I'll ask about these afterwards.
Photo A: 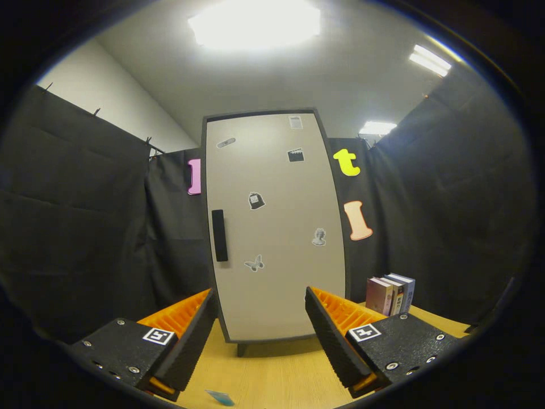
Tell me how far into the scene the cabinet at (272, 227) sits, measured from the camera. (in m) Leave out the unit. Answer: 0.47
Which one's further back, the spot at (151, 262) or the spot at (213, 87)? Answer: spot at (213, 87)
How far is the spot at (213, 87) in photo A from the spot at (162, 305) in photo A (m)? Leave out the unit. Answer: 2.84
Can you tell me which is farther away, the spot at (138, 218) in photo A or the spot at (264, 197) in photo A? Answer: spot at (138, 218) in photo A
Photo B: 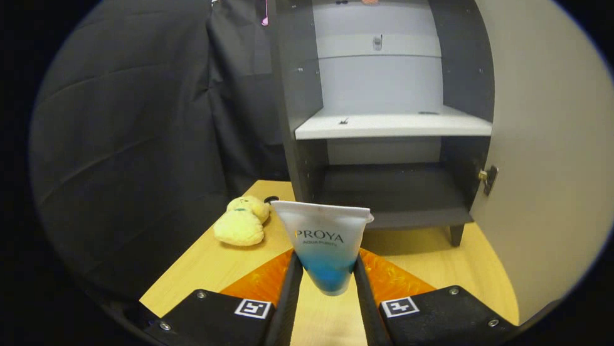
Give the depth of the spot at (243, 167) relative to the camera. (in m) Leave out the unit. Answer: 0.93
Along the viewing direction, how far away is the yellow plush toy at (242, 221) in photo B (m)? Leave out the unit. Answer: 0.48
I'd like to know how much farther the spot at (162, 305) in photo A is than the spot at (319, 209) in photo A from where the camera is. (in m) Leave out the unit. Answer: 0.49
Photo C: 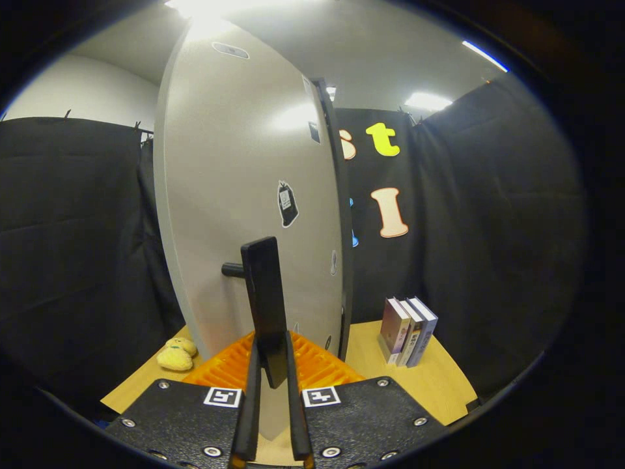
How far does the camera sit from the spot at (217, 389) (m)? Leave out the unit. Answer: 0.06
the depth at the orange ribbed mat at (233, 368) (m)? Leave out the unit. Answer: 0.09
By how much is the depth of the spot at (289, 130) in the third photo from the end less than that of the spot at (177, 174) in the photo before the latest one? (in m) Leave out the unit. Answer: 0.25
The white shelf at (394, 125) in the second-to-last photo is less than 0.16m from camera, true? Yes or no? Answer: no
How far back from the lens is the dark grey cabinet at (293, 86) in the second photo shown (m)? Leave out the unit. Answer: 0.31
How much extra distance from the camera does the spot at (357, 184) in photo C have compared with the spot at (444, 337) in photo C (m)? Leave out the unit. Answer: 0.38
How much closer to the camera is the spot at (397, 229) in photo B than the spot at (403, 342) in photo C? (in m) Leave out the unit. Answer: 0.21
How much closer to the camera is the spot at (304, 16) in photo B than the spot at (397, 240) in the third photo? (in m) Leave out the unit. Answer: 0.88
